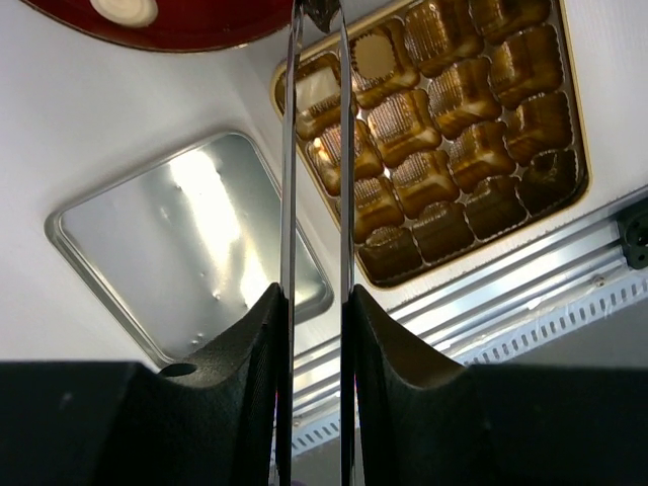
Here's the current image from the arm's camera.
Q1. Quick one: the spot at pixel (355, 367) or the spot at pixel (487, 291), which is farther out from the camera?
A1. The spot at pixel (487, 291).

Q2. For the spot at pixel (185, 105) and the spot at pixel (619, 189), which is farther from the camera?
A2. The spot at pixel (619, 189).

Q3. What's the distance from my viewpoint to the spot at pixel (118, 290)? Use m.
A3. Approximately 0.351 metres.

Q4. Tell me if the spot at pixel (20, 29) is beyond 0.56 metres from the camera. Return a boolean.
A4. False

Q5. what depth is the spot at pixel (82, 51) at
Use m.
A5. Approximately 0.267 metres.

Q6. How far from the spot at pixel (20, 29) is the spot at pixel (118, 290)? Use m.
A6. Approximately 0.204 metres.

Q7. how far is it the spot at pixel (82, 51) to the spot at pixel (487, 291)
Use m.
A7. Approximately 0.391 metres.

